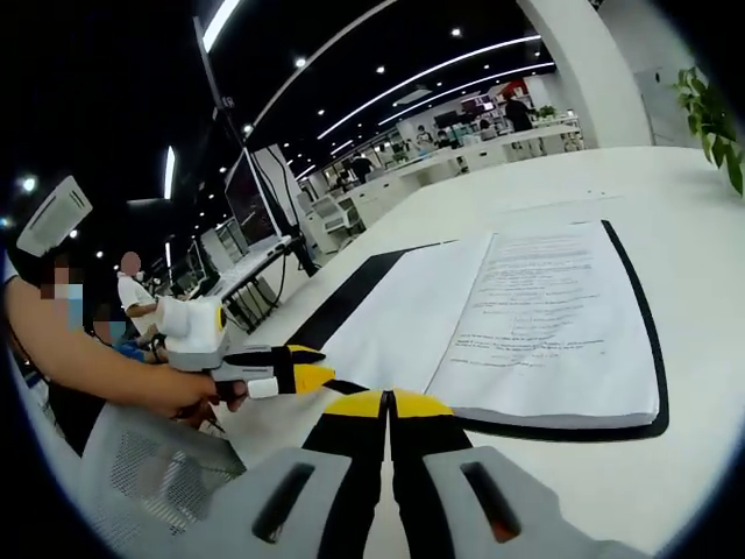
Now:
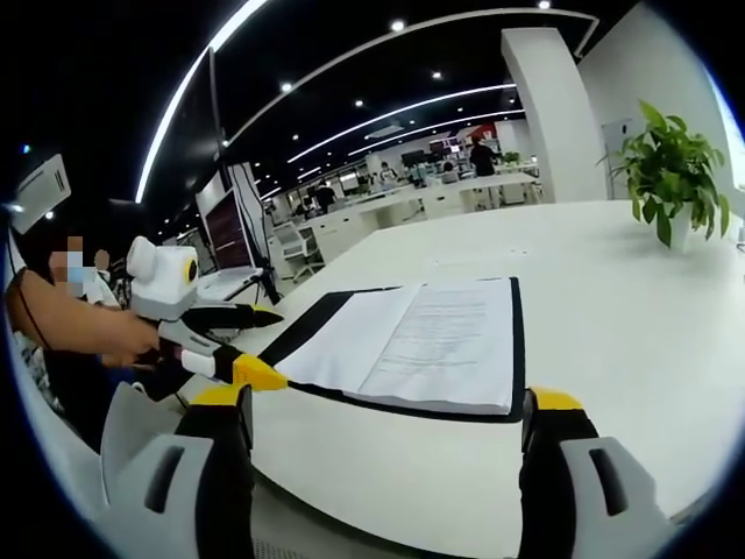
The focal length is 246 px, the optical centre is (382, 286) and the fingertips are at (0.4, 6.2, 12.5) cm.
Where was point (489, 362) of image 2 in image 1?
[622, 340]
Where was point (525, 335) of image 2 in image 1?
[645, 297]
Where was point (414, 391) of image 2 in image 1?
[520, 398]
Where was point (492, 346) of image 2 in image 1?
[620, 312]
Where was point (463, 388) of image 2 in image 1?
[599, 389]
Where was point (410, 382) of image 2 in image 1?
[509, 381]
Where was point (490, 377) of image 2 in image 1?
[631, 366]
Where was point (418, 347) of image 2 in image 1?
[511, 320]
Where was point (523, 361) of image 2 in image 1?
[655, 336]
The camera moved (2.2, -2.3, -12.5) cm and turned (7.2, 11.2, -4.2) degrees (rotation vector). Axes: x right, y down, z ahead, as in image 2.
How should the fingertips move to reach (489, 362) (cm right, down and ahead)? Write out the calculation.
Same point in image 1: (622, 340)
Lens distortion: too large to triangulate
Depth ≈ 26.4 cm
Right of the camera ≈ 12.8 cm
Down from the camera ≈ 9.2 cm
Offset = (right, down, depth) − fingertips = (12.8, 9.2, 26.4) − (0.4, 6.2, 12.5) = (12.4, 3.0, 13.9) cm
If I closed now, would that point be between the fingertips? no
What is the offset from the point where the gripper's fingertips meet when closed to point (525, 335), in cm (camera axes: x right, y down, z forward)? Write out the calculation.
Same point in image 1: (645, 297)
Lens distortion: too large to triangulate
Depth ≈ 29.4 cm
Right of the camera ≈ 19.7 cm
Down from the camera ≈ 6.9 cm
Offset = (right, down, depth) − fingertips = (19.7, 6.9, 29.4) − (0.4, 6.2, 12.5) = (19.3, 0.7, 16.9) cm
If I closed now, would that point be between the fingertips? no
